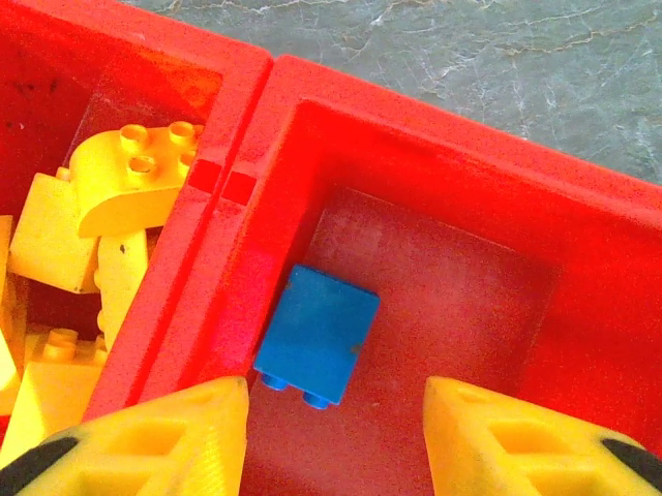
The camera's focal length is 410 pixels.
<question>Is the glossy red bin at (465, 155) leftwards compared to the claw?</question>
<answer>No</answer>
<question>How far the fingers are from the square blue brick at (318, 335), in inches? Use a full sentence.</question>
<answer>The square blue brick at (318, 335) lies roughly 1.7 in from the fingertips.</answer>
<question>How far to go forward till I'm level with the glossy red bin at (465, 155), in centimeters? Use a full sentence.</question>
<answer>For the fingertips to be even with the glossy red bin at (465, 155), the arm must advance 2.3 cm.</answer>
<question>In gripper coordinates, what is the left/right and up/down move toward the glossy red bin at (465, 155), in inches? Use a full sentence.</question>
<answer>To line the gripper up with the glossy red bin at (465, 155) in its own frame, it should move 1.2 in right and 2.0 in up.</answer>
